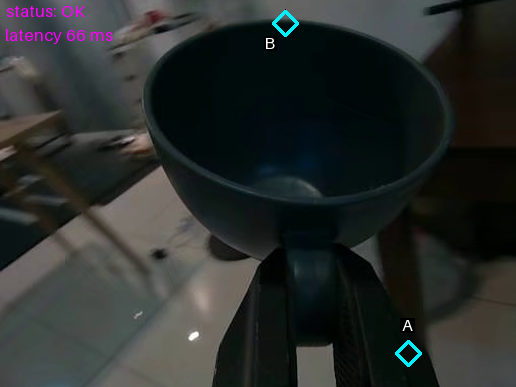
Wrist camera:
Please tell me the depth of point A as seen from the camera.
I'd say 7.1 centimeters.
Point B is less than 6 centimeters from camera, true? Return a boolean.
False
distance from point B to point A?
About 10.9 centimeters, straight-line.
